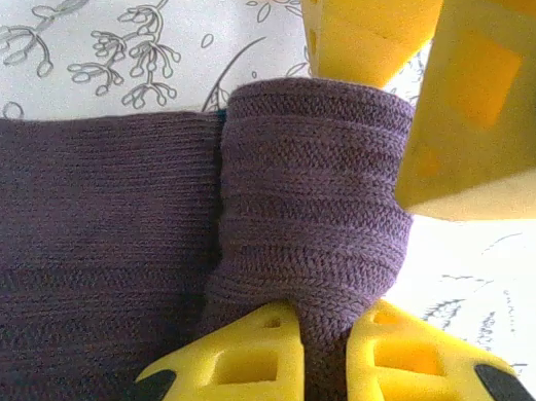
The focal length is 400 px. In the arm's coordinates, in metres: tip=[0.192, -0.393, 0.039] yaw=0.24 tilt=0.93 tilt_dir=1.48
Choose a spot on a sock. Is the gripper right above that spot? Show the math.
Sock: pixel (314, 227)
Going straight down, the gripper lands at: (288, 328)
Offset right in the image ≈ -0.009 m, ignoring height (the point only appears right of the landing spot because of the viewpoint)
Offset up in the image ≈ 0.018 m
Image right, in the arm's axes = (cos(yaw), sin(yaw)) = (cos(0.24), sin(0.24)) = (0.971, 0.238)
Image up, in the arm's axes = (-sin(yaw), cos(yaw)) = (-0.238, 0.971)
Move = offset right · image right + offset up · image up = -0.009 · (0.971, 0.238) + 0.018 · (-0.238, 0.971) = (-0.013, 0.015) m
Goal = tip + move = (0.192, -0.393) + (-0.013, 0.015) = (0.179, -0.378) m
Distance to move = √((-0.013)² + 0.015²) = 0.01985 m
Lined up (within 0.02 m)? 0.01985 < 0.02, so yes
